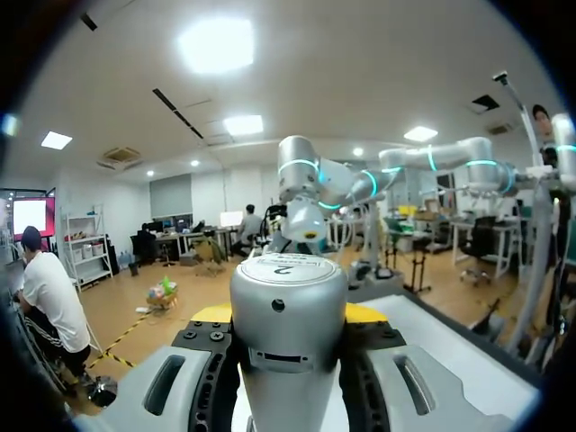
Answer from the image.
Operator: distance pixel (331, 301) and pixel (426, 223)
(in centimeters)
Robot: 466.0 cm
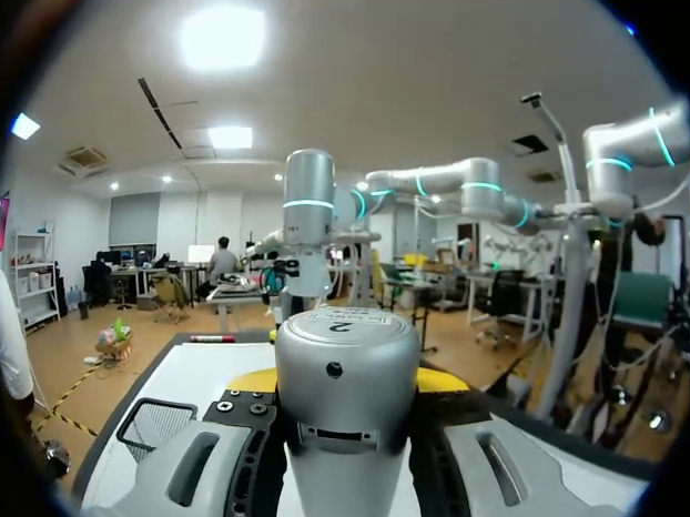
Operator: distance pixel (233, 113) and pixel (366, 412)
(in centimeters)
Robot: 301.6 cm
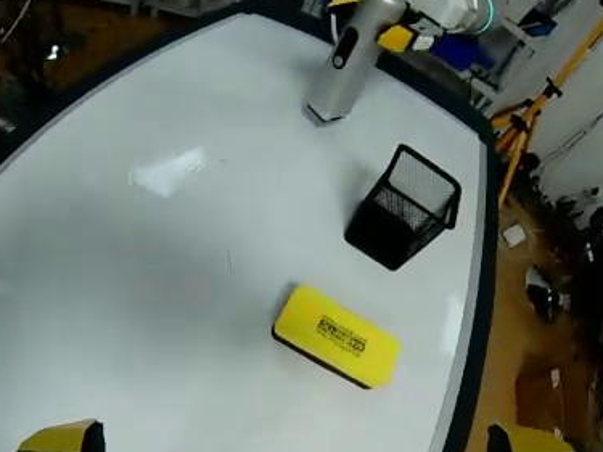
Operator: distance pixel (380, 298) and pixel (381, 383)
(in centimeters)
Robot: 9.8 cm
